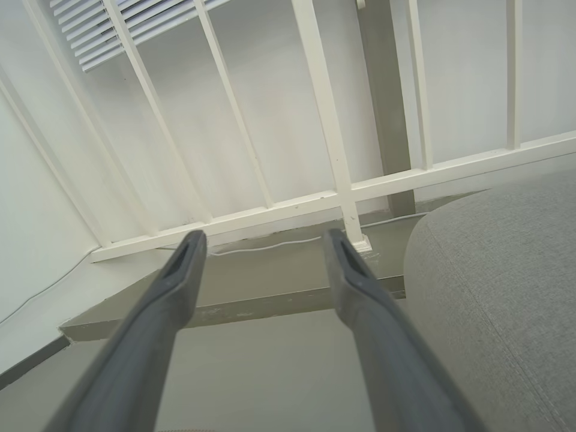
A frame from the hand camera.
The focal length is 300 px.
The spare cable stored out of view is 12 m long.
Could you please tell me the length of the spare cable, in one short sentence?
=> The spare cable is 12 m long.
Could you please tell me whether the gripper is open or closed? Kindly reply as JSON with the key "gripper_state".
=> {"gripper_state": "open"}
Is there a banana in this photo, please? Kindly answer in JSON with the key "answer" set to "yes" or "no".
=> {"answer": "no"}
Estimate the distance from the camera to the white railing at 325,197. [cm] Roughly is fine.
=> 78
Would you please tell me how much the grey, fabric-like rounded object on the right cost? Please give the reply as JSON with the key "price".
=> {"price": "cannot tell from the photo"}
